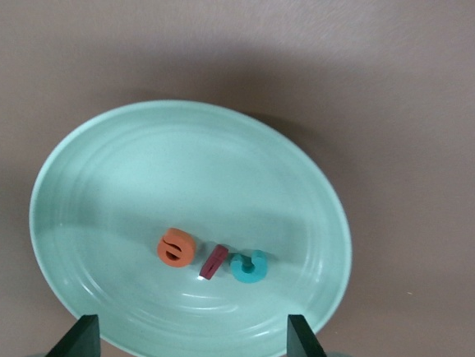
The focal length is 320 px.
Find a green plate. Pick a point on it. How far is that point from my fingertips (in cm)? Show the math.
Where the fingertips would meet: pixel (194, 321), depth ≈ 16.4 cm
Green plate: pixel (180, 164), depth ≈ 18.7 cm
Ahead = object depth - fingertip depth = 18.7 - 16.4 = 2.3 cm
Right of the fingertips ≈ -1.0 cm
Down from the fingertips ≈ -8.3 cm
Distance = √(ahead² + right² + down²) = √(2.3² + (-1.0)² + (-8.3)²) = 8.7 cm
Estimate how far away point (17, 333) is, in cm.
28.3
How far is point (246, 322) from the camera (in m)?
0.232
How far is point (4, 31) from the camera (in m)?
0.169
